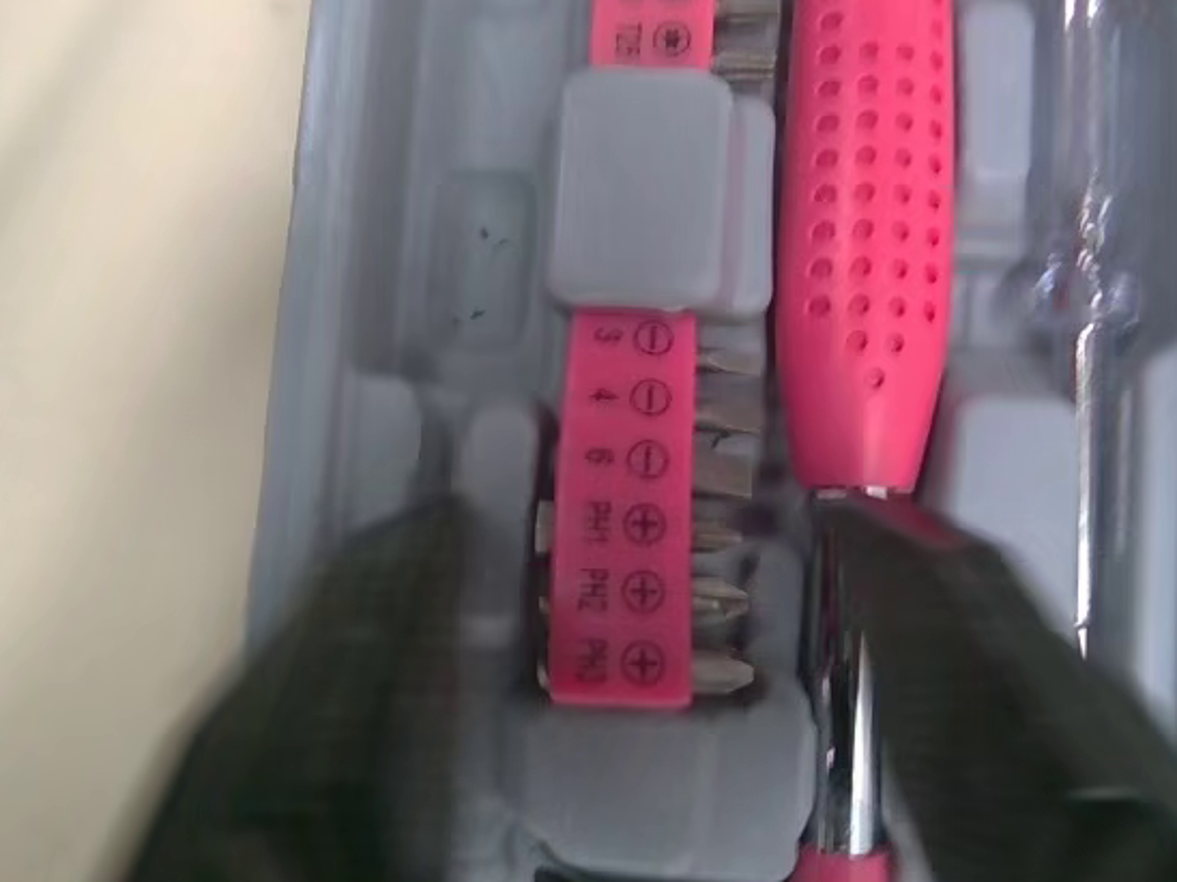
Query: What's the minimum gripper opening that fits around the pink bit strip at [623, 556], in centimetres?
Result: 1.6
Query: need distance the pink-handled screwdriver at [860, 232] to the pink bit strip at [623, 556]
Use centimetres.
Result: 4.8
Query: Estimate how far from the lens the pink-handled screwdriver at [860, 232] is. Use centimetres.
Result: 10.1
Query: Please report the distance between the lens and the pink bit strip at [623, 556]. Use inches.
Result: 3.9
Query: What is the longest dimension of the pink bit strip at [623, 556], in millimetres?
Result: 46
